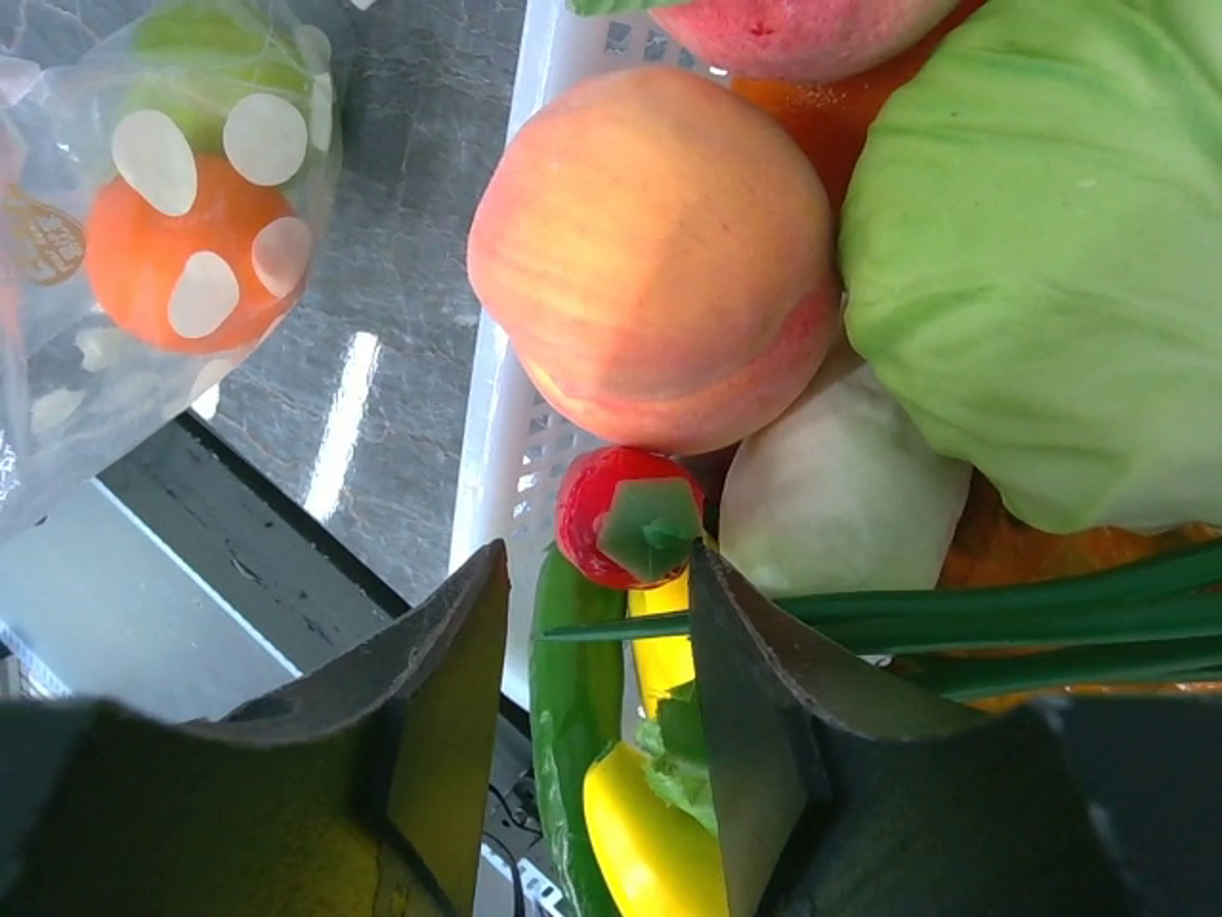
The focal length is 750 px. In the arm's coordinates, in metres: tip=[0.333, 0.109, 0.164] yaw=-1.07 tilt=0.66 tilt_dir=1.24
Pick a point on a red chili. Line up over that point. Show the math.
Red chili: pixel (615, 518)
Spot straight below the gripper: (601, 561)
Error right in the picture: about 0.003 m
Error up in the picture: about 0.010 m
Picture right, in the arm's axes = (cos(yaw), sin(yaw)) = (cos(-1.07), sin(-1.07)) = (0.480, -0.877)
Picture up, in the arm's axes = (-sin(yaw), cos(yaw)) = (0.877, 0.480)
Move = error right * picture right + error up * picture up = 0.003 * (0.480, -0.877) + 0.010 * (0.877, 0.480) = (0.010, 0.002) m
Goal = tip + move = (0.333, 0.109) + (0.010, 0.002) = (0.343, 0.111) m
Length of the move = sqrt(0.010^2 + 0.002^2) = 0.010 m
Already lined up (within 0.02 m)? 0.010 < 0.02, so yes
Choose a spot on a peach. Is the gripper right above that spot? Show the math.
Peach: pixel (650, 258)
Spot straight below the gripper: (601, 561)
Error right in the picture: about 0.007 m
Error up in the picture: about 0.059 m
Picture right, in the arm's axes = (cos(yaw), sin(yaw)) = (cos(-1.07), sin(-1.07)) = (0.480, -0.877)
Picture up, in the arm's axes = (-sin(yaw), cos(yaw)) = (0.877, 0.480)
Move = error right * picture right + error up * picture up = 0.007 * (0.480, -0.877) + 0.059 * (0.877, 0.480) = (0.055, 0.022) m
Goal = tip + move = (0.333, 0.109) + (0.055, 0.022) = (0.388, 0.131) m
Length of the move = sqrt(0.055^2 + 0.022^2) = 0.059 m
Lined up (within 0.02 m)? 0.059 >= 0.02, so no
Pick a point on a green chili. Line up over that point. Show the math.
Green chili: pixel (569, 709)
Spot straight below the gripper: (601, 561)
Error right in the picture: about -0.028 m
Error up in the picture: about -0.074 m
Picture right, in the arm's axes = (cos(yaw), sin(yaw)) = (cos(-1.07), sin(-1.07)) = (0.480, -0.877)
Picture up, in the arm's axes = (-sin(yaw), cos(yaw)) = (0.877, 0.480)
Move = error right * picture right + error up * picture up = -0.028 * (0.480, -0.877) + (-0.074) * (0.877, 0.480) = (-0.078, -0.011) m
Goal = tip + move = (0.333, 0.109) + (-0.078, -0.011) = (0.255, 0.098) m
Length of the move = sqrt((-0.078)^2 + (-0.011)^2) = 0.079 m
Already lined up (within 0.02 m)? 0.079 >= 0.02, so no
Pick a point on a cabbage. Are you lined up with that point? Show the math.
Cabbage: pixel (1041, 251)
Spot straight below the gripper: (601, 561)
Error right in the picture: about 0.067 m
Error up in the picture: about 0.064 m
Picture right, in the arm's axes = (cos(yaw), sin(yaw)) = (cos(-1.07), sin(-1.07)) = (0.480, -0.877)
Picture up, in the arm's axes = (-sin(yaw), cos(yaw)) = (0.877, 0.480)
Move = error right * picture right + error up * picture up = 0.067 * (0.480, -0.877) + 0.064 * (0.877, 0.480) = (0.088, -0.028) m
Goal = tip + move = (0.333, 0.109) + (0.088, -0.028) = (0.421, 0.081) m
Length of the move = sqrt(0.088^2 + (-0.028)^2) = 0.092 m
Lined up (within 0.02 m)? 0.092 >= 0.02, so no
